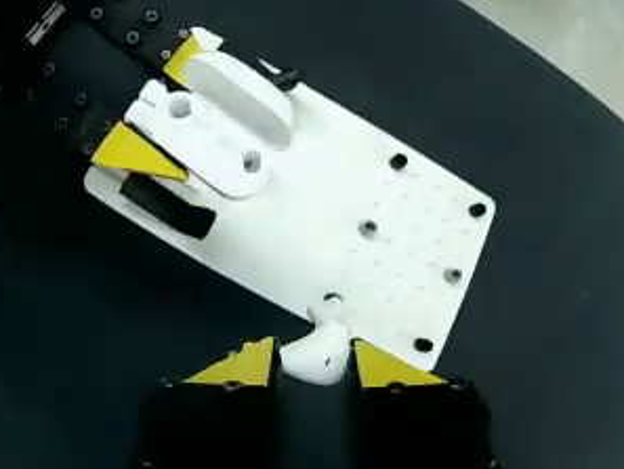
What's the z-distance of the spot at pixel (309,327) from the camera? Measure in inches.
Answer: 12.7 inches
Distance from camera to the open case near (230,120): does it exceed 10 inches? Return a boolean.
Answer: false
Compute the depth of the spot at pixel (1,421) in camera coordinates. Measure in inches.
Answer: 10.2 inches
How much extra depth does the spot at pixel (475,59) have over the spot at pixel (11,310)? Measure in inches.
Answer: 4.8 inches
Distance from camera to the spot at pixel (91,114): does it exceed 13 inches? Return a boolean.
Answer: false
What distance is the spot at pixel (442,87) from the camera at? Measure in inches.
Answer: 14.9 inches
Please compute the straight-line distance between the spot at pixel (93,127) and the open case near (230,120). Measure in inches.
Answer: 2.1 inches
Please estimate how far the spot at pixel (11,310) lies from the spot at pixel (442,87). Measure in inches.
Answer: 16.1 inches
